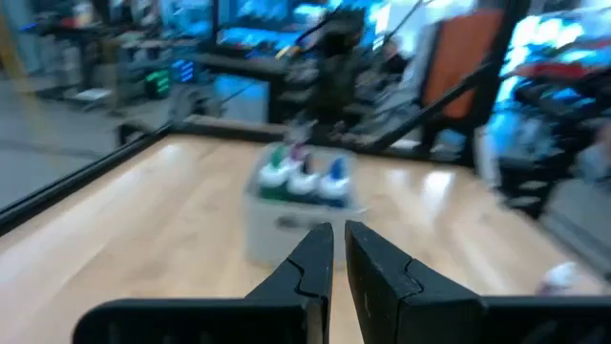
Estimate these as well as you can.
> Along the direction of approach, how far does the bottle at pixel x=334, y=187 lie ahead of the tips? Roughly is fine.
Estimated 219 mm.
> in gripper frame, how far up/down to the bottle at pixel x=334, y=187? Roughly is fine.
You'd move 73 mm down.
